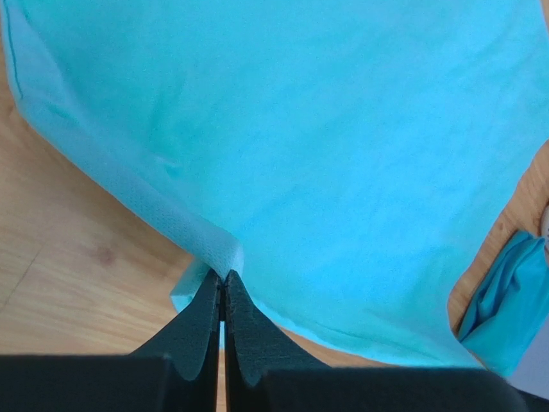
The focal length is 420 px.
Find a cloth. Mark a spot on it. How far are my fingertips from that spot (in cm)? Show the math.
Where the fingertips would meet: at (223, 279), depth ≈ 14.9 cm
Cloth: at (517, 296), depth ≈ 57.3 cm
Ahead = object depth − fingertip depth = 57.3 − 14.9 = 42.4 cm
Right of the fingertips ≈ 40.7 cm
Down from the fingertips ≈ 7.9 cm
Distance = √(ahead² + right² + down²) = √(42.4² + 40.7² + 7.9²) = 59.3 cm
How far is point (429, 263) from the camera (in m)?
0.495
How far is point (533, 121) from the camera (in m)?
0.524
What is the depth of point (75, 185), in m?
0.258
